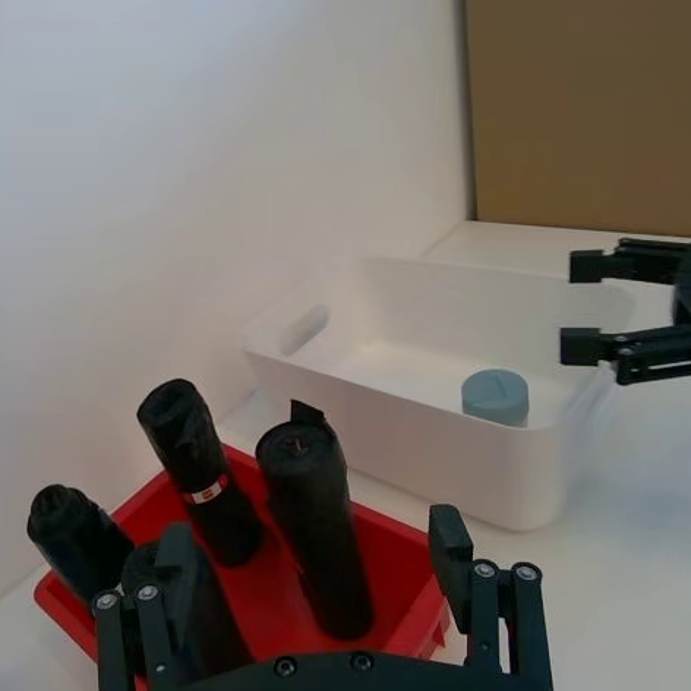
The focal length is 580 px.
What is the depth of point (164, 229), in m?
0.53
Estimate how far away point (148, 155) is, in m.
0.50
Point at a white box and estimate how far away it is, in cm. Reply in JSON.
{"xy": [378, 343], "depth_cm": 65.9}
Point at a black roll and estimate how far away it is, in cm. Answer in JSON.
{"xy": [300, 454], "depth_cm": 30.8}
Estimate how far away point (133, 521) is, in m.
0.44
